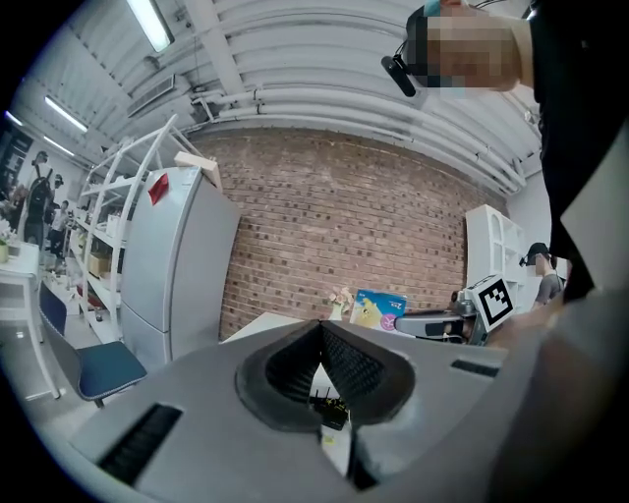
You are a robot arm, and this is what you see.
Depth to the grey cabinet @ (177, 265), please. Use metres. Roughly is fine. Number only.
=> 0.56
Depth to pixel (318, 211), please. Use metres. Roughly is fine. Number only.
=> 1.16
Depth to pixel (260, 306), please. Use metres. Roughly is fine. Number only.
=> 1.06
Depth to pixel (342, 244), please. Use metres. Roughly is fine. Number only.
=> 1.13
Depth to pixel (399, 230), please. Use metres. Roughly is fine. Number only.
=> 1.14
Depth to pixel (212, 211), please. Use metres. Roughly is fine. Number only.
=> 0.76
